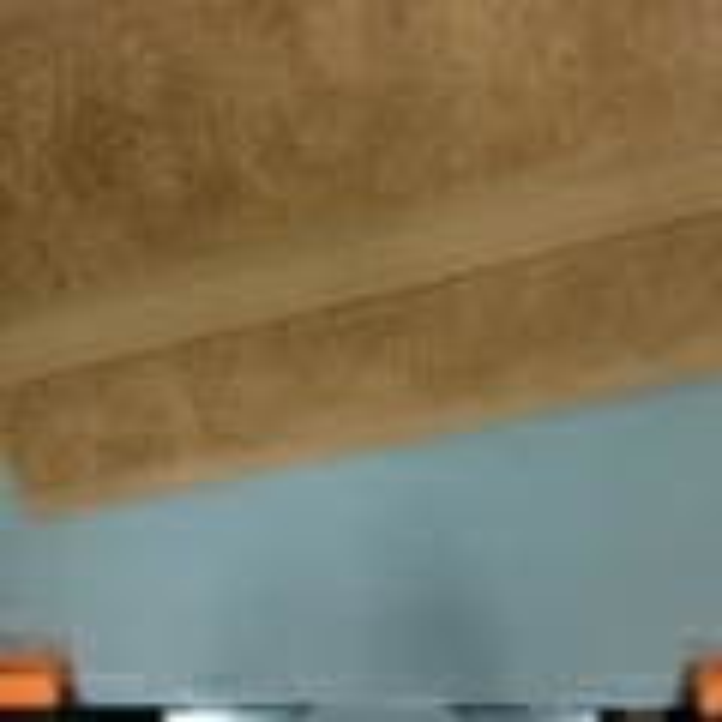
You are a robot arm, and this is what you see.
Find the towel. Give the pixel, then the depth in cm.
(x=345, y=225), 30.3 cm

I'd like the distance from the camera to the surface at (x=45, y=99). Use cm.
~28.8 cm

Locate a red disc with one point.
I don't see a red disc.

